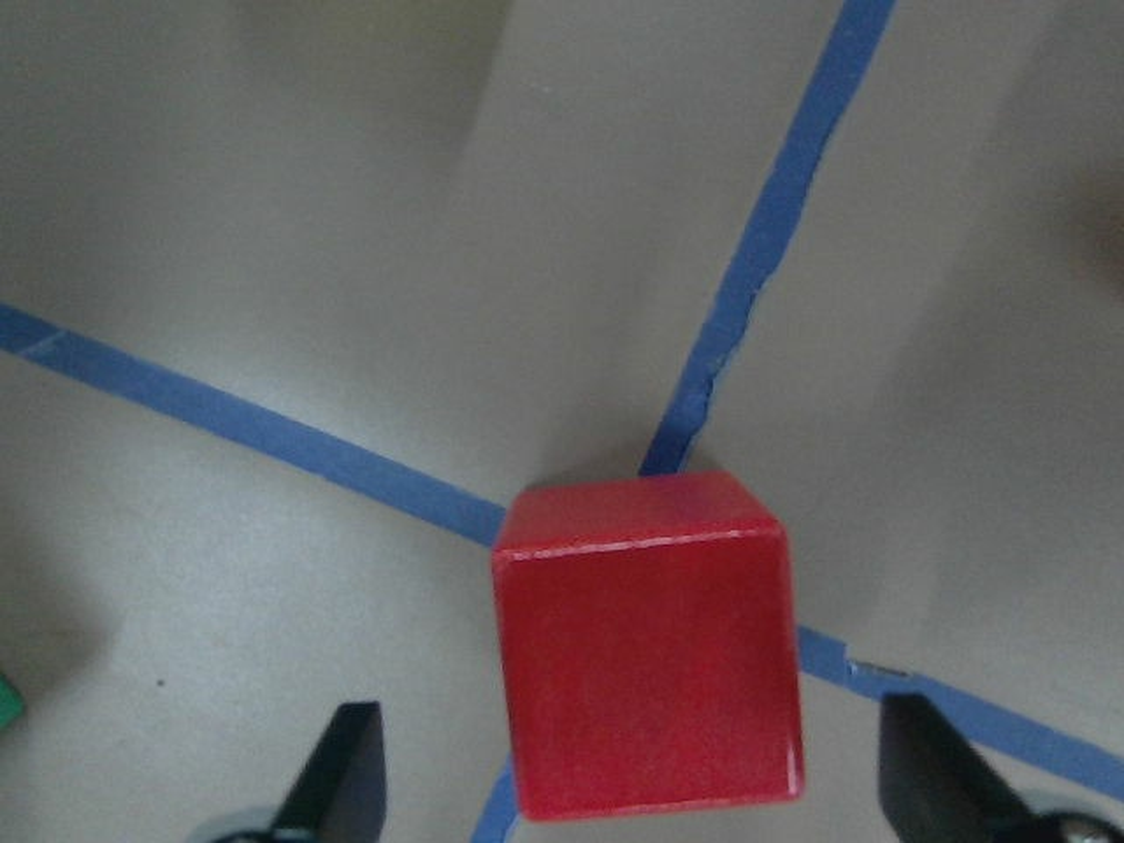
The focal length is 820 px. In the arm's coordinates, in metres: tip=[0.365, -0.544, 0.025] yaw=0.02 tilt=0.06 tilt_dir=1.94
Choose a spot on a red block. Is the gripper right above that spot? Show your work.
Red block: at (645, 589)
Spot straight below the gripper: (625, 715)
Offset right in the picture ~ 0.003 m
Offset up in the picture ~ 0.031 m
Picture right, in the arm's axes = (cos(yaw), sin(yaw)) = (cos(0.02), sin(0.02)) = (1.000, 0.020)
Picture up, in the arm's axes = (-sin(yaw), cos(yaw)) = (-0.020, 1.000)
Move = offset right * picture right + offset up * picture up = 0.003 * (1.000, 0.020) + 0.031 * (-0.020, 1.000) = (0.002, 0.031) m
New position = tip + move = (0.365, -0.544) + (0.002, 0.031) = (0.367, -0.513) m
Distance to move = sqrt(0.002**2 + 0.031**2) = 0.031 m
Lined up (within 0.02 m)? 0.031 >= 0.02, so no
